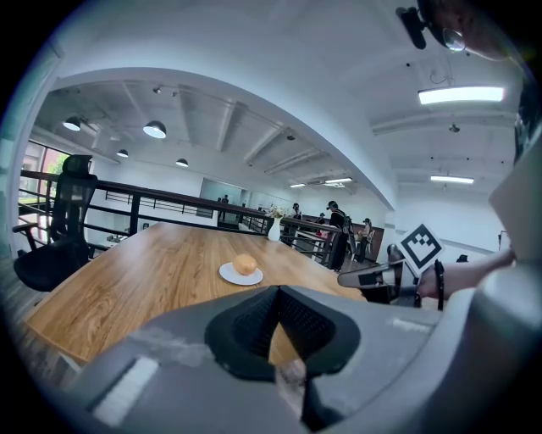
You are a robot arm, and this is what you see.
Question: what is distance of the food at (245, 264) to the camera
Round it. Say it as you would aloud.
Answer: Forty-one centimetres.

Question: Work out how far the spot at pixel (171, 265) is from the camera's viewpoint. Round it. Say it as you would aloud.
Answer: Thirty-four centimetres.

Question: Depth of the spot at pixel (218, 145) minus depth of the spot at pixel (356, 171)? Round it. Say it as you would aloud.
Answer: Two hundred ninety-one centimetres.

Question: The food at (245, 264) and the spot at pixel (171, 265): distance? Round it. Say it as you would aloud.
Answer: Twenty-five centimetres.

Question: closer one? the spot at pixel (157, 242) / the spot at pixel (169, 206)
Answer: The spot at pixel (157, 242).

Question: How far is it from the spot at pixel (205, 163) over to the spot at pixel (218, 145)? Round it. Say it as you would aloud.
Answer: One hundred centimetres.

